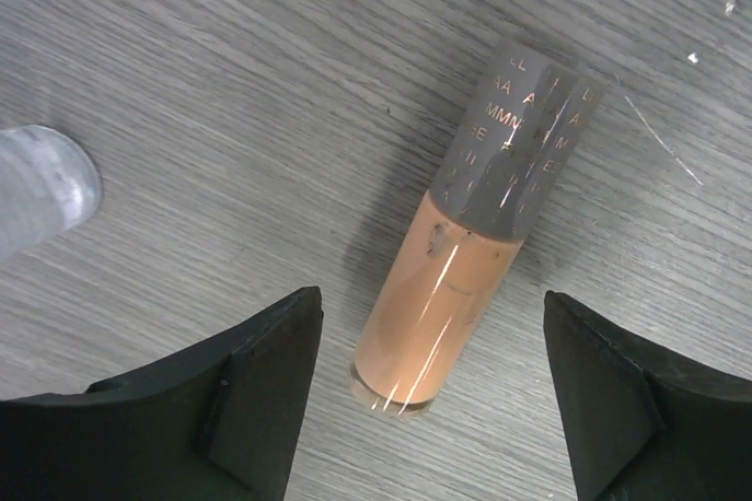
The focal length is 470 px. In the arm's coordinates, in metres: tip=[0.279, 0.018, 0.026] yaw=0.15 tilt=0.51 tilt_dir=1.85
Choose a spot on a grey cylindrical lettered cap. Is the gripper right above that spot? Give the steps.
Grey cylindrical lettered cap: at (533, 104)
Going straight down, the gripper lands at: (430, 298)
Error right in the image ≈ 0.026 m
Error up in the image ≈ 0.060 m
Image right, in the arm's axes = (cos(yaw), sin(yaw)) = (cos(0.15), sin(0.15)) = (0.989, 0.149)
Image up, in the arm's axes = (-sin(yaw), cos(yaw)) = (-0.149, 0.989)
Move = error right · image right + error up · image up = 0.026 · (0.989, 0.149) + 0.060 · (-0.149, 0.989) = (0.017, 0.063) m
Goal = tip + move = (0.279, 0.018) + (0.017, 0.063) = (0.296, 0.081) m
Distance to move = √(0.017² + 0.063²) = 0.065 m
Lined up (within 0.02 m)? 0.065 ≥ 0.02, so no
